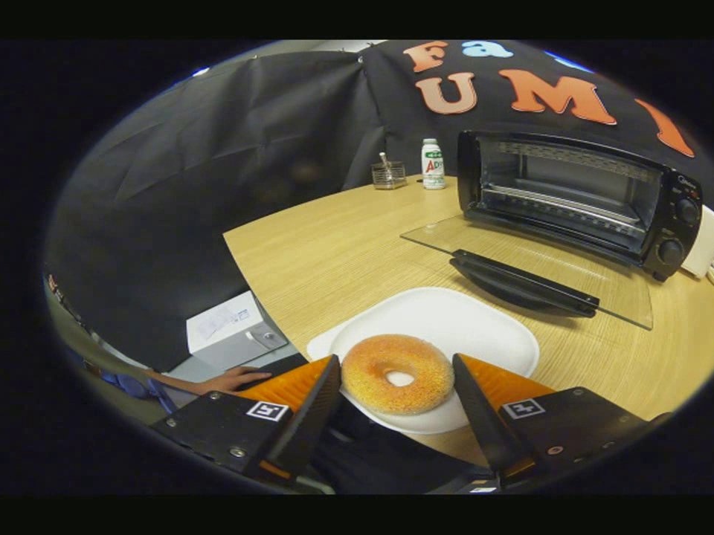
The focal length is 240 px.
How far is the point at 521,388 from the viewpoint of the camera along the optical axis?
0.260ft

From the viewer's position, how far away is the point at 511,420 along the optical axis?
0.054 meters

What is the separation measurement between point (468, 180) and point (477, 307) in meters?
0.304

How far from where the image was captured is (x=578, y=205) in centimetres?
25.3

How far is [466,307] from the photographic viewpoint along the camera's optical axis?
23.0 centimetres

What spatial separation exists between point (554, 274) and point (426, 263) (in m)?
0.191

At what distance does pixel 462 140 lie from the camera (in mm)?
335

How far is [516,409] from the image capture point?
59mm

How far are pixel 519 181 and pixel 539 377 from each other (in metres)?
0.518

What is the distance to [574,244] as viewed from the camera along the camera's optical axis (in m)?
0.256

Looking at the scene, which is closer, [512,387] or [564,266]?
[512,387]

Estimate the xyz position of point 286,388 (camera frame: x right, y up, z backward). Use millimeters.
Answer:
(-39, -70, -105)

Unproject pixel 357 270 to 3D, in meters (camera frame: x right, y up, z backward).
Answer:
(0.000, -0.006, -0.364)

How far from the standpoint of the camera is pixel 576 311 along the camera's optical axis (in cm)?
14.6

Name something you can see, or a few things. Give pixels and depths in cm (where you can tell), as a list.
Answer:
- golden ring doughnut (368,386)
- white plate (457,319)
- wooden table (331,253)
- white box (230,331)
- small white bottle (433,163): 71.1 cm
- clear glass cup (388,174)

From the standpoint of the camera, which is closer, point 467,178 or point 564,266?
point 564,266

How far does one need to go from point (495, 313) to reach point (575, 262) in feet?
0.646
